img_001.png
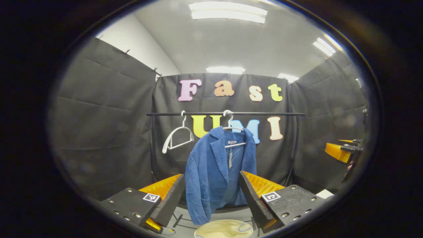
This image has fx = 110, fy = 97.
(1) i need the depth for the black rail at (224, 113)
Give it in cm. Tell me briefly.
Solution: About 52.5 cm.
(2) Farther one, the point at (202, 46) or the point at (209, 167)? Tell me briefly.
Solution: Farther: the point at (202, 46)
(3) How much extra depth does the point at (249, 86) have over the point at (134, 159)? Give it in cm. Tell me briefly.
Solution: Something like 32.5 cm.
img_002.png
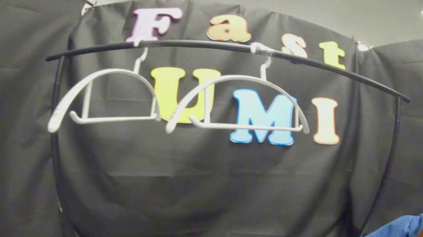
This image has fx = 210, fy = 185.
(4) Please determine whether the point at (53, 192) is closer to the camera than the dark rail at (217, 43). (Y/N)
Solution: N
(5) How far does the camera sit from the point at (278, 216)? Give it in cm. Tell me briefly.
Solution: Depth: 90.1 cm.
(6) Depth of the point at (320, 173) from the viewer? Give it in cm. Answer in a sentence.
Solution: I'd say 96.3 cm.
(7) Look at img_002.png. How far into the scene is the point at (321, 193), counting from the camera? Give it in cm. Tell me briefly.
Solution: 95.3 cm, roughly.
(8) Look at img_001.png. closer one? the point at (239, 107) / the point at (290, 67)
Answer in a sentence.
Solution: The closer one is the point at (239, 107).
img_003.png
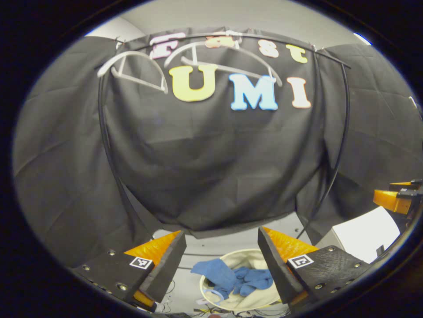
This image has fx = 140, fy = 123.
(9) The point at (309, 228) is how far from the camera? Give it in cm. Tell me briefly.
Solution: Estimated at 96.8 cm.
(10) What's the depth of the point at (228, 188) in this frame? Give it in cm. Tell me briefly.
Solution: Maybe 100.2 cm.
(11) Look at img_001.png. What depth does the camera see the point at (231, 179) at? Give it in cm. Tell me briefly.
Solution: 54.1 cm, roughly.
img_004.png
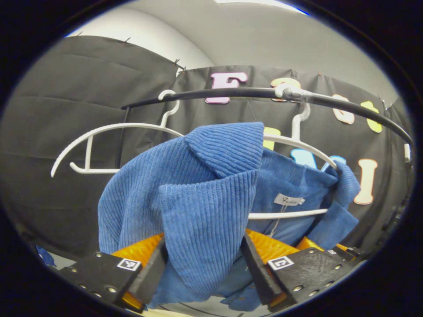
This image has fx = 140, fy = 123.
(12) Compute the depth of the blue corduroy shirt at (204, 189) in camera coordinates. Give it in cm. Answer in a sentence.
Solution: The camera is 9.3 cm from the blue corduroy shirt at (204, 189).
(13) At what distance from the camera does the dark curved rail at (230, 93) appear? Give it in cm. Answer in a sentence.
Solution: That's 20.4 cm.
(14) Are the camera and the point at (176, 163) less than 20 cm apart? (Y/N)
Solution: Y
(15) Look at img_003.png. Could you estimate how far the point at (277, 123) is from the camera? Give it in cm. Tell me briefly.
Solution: About 89.6 cm from the camera.
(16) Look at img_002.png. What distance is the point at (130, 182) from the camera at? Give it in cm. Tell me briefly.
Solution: Somewhere near 85.4 cm.
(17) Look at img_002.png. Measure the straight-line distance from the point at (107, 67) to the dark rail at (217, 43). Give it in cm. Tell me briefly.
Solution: Around 76.4 cm.
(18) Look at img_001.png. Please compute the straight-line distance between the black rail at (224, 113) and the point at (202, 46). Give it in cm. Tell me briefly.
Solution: ~247.1 cm
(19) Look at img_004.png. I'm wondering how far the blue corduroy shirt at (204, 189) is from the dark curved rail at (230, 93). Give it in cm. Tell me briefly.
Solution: Roughly 18.5 cm in a straight line.
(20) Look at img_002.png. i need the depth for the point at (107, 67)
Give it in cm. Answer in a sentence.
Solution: The point at (107, 67) sits about 92.0 cm away.
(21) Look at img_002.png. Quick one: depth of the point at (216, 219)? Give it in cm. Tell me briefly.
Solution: Roughly 87.1 cm.
